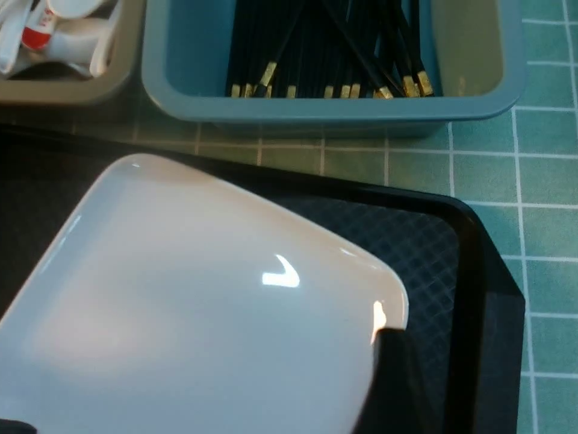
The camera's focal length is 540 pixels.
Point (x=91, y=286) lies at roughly 15 inches from the camera.
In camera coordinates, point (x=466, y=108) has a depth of 13 inches.
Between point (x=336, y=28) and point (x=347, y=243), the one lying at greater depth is point (x=336, y=28).
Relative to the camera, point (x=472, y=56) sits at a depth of 15 inches.
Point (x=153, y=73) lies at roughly 13 inches from the camera.
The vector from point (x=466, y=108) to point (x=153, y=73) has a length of 7 inches.
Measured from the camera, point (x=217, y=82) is 17 inches away.
